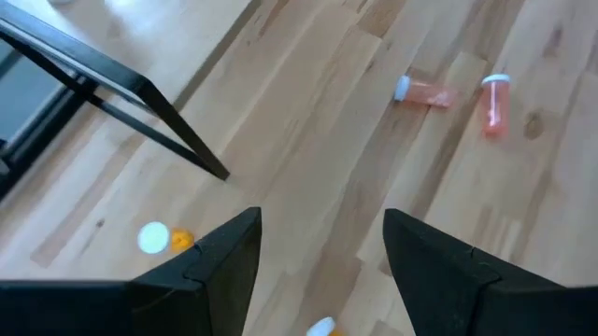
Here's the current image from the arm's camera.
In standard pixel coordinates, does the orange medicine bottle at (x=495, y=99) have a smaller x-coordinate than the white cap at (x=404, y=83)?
no
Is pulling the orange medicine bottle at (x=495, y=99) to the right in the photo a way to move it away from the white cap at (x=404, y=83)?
yes
